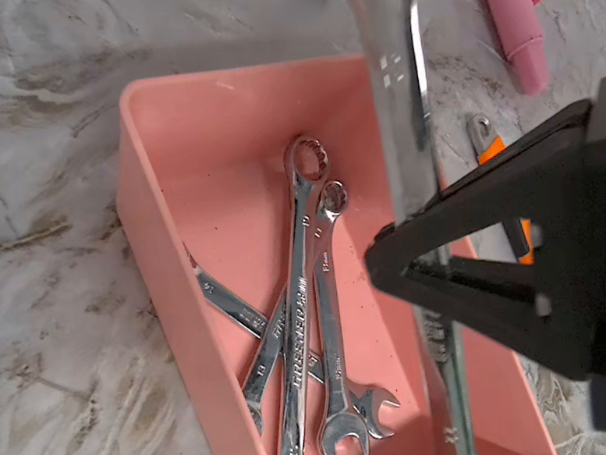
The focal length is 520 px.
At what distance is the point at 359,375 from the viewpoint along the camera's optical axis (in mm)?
319

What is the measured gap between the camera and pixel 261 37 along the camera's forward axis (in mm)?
367

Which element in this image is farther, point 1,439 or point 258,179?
point 258,179

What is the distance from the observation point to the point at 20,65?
285 mm

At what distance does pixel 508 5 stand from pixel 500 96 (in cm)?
7.0

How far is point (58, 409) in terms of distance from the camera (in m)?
0.237

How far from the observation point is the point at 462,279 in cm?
17.4

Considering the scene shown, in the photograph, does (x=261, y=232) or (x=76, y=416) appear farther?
(x=261, y=232)

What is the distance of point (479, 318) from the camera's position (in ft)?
0.541

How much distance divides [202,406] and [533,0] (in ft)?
1.494

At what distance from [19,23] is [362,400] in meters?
0.265

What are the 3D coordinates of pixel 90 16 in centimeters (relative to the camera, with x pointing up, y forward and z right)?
(10.3, 31.3, -11.5)

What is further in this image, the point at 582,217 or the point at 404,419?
the point at 404,419

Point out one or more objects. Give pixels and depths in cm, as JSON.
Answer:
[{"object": "tilted wrench", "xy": [402, 108], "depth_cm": 16.5}]

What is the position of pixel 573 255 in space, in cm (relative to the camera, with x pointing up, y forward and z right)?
(-0.8, 13.4, 7.0)

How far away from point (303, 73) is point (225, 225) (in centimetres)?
9.0

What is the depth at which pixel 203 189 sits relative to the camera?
309mm

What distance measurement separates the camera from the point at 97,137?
11.47 inches
